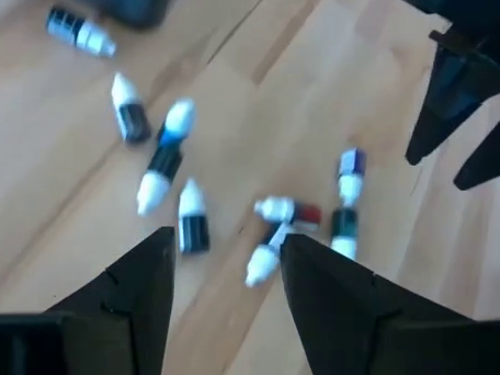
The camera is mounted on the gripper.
Along the approach axis only, how far from the fingertips to the white cap near <192, 205> (cm)?
around 9.2cm
Lateral offset, tool tip to the white cap near <192, 205> (cm)?
left 1.4cm
In the left-right direction, how far is the small dark food coloring bottle near <132, 118> from the fingers (cm)?
left 5.0cm
How far is the small dark food coloring bottle near <132, 118> beyond where the jaws currently end, along the gripper axis (cm)?
around 11.2cm
